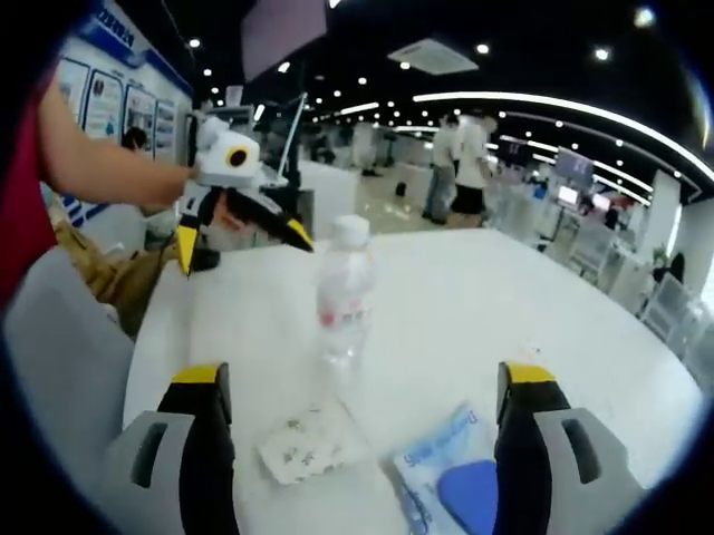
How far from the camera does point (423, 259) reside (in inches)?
22.60

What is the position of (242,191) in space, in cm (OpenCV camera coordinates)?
(-15.4, -9.3, 26.9)

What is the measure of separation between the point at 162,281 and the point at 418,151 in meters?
5.391

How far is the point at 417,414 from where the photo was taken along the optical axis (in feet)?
0.711

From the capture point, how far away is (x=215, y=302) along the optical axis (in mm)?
339

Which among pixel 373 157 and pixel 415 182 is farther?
pixel 373 157

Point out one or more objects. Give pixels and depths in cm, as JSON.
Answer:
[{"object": "bottle", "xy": [345, 295], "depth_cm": 21.9}]

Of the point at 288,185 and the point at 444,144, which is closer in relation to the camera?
the point at 288,185

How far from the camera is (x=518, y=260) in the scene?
65.8 centimetres

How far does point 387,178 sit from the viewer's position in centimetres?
505.2

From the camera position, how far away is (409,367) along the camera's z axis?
0.917 ft

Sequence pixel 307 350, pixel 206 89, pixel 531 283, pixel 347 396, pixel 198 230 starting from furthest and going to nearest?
pixel 206 89, pixel 531 283, pixel 307 350, pixel 347 396, pixel 198 230

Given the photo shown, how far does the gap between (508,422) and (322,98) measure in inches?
228.76

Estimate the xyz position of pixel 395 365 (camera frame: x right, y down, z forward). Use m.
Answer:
(0.043, 0.131, 0.281)

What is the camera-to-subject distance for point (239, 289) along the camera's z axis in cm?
38.2

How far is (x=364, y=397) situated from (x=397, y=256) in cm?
38.2

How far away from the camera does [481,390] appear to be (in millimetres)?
242

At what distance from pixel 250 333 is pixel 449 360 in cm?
27.8
